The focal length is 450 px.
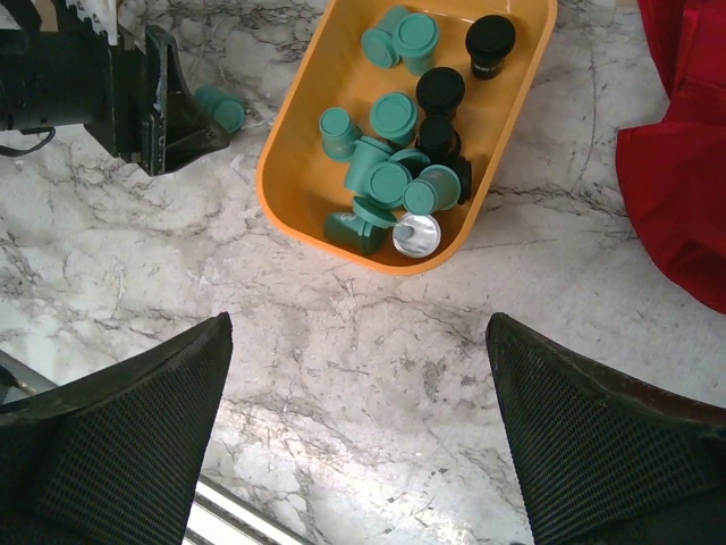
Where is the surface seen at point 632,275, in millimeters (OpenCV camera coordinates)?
(196, 0, 325)

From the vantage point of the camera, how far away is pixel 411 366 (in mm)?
351

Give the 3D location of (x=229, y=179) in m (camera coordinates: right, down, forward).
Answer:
(-0.125, -0.087, 0.409)

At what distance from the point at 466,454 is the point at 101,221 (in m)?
0.40

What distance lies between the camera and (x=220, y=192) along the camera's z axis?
410 mm

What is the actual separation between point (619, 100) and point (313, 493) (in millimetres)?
392

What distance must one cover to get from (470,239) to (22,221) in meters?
0.45

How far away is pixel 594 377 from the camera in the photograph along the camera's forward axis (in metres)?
0.09

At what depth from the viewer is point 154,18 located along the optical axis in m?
0.46

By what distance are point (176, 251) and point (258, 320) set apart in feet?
0.35

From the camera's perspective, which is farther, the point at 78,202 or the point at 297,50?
the point at 78,202

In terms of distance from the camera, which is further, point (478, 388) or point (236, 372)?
point (236, 372)

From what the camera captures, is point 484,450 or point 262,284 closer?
point 484,450

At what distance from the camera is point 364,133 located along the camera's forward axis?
382 millimetres

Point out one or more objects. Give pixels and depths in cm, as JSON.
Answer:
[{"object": "marble tabletop", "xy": [373, 375], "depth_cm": 35.7}, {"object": "coffee capsules", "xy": [391, 170], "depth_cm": 32.8}, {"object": "storage basket", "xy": [295, 187], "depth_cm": 37.5}]

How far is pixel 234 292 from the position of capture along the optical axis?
0.39m

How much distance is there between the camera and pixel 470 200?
35.0 cm

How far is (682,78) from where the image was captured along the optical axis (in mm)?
309
